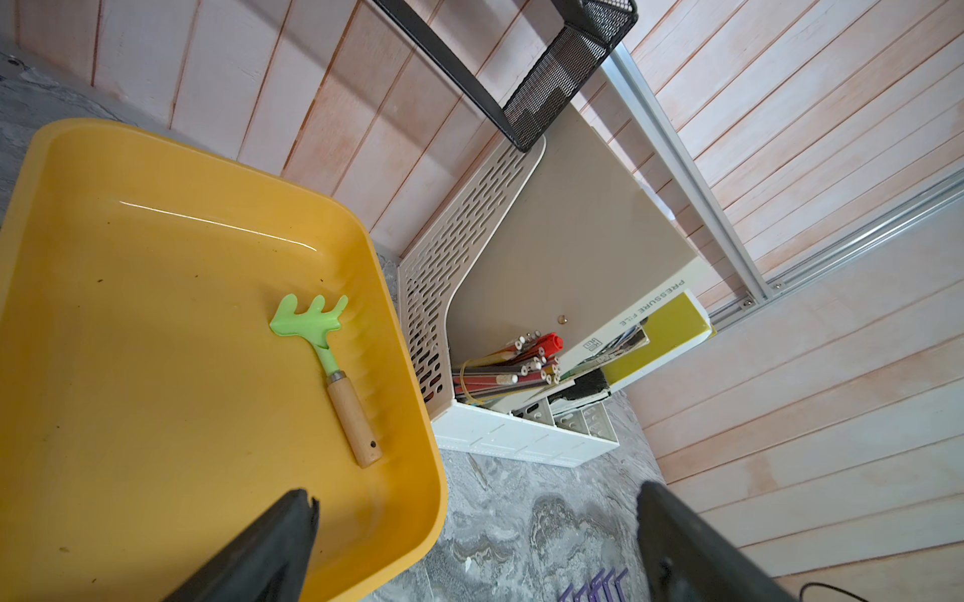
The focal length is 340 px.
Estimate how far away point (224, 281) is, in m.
0.320
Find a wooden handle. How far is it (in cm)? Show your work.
Pixel: (366, 448)
Edge pixels: (335, 380), (372, 462)
Span in pixels = sqrt((372 - 335)**2 + (462 - 380)**2) = 90 px
Real span ~ 7.9 cm
Depth = focal length * real span / span in pixels = 340 * 7.9 / 90 = 29.8 cm
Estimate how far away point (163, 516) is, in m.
0.210
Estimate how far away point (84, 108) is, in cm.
32.8
